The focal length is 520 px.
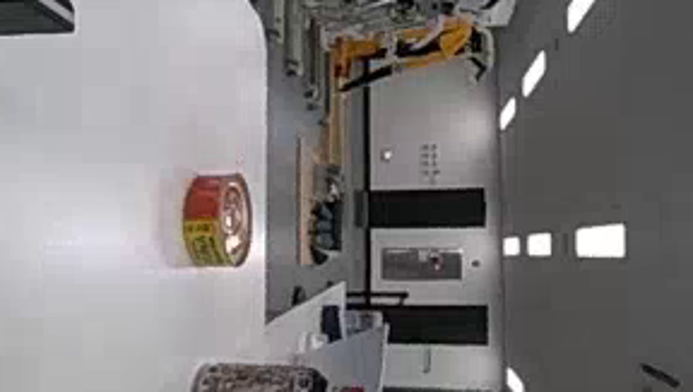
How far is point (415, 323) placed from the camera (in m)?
10.66

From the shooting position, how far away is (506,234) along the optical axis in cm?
1048.4

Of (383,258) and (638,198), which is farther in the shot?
(383,258)

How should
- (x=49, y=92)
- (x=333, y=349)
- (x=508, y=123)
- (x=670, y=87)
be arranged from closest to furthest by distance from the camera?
(x=49, y=92), (x=333, y=349), (x=670, y=87), (x=508, y=123)

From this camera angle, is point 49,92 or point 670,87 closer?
point 49,92

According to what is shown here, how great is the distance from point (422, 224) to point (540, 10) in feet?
15.14

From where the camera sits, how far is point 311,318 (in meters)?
1.45

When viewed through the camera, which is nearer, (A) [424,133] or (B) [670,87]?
(B) [670,87]

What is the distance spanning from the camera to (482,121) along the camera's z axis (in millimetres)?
10792

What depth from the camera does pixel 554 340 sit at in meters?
6.80

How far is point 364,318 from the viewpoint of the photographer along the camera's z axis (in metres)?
1.99

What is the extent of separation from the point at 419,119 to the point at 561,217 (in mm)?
4905

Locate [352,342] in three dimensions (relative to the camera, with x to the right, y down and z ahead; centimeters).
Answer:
(1.3, 32.8, 115.0)

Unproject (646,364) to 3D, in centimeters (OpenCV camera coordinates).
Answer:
(231.5, 130.9, 405.1)

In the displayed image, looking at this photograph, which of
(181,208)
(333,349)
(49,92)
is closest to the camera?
(49,92)

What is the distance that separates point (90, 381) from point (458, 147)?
10.84 meters

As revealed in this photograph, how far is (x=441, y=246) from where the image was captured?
421.55 inches

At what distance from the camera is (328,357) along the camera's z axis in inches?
46.18

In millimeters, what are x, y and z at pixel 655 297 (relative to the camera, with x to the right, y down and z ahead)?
(2302, 758, 3932)

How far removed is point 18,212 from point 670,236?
427.2 cm

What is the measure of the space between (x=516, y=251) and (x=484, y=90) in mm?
3406

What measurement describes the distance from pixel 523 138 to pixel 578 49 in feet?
9.85

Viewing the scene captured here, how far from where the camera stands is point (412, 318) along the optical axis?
35.041 ft
